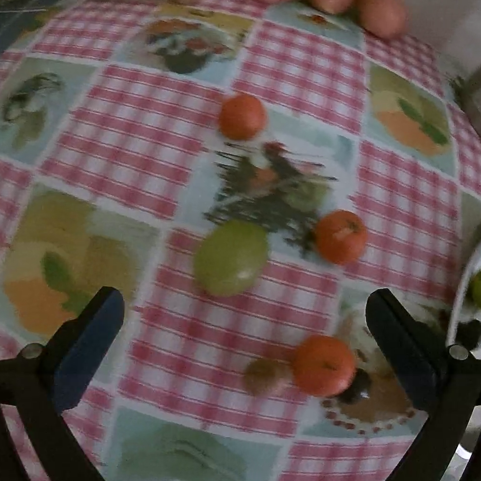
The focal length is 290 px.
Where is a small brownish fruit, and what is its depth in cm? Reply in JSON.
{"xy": [262, 375], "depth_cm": 14.7}
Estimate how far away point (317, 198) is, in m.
0.213
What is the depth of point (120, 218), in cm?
18.9
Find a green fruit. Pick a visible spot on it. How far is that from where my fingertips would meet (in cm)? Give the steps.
Where the fingertips would meet: pixel (242, 279), depth ~ 13.1 cm
Green fruit: pixel (231, 266), depth ~ 15.7 cm
Ahead = object depth - fingertip depth = 15.7 - 13.1 = 2.6 cm
Right of the fingertips ~ -0.6 cm
Down from the fingertips ~ 0.0 cm
Total distance = sqrt(ahead**2 + right**2 + down**2) = sqrt(2.6**2 + (-0.6)**2 + 0.0**2) = 2.7 cm
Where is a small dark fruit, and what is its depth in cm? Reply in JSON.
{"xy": [357, 385], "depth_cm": 15.1}
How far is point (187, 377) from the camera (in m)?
0.159
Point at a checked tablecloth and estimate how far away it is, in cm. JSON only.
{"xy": [152, 135], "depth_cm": 21.5}
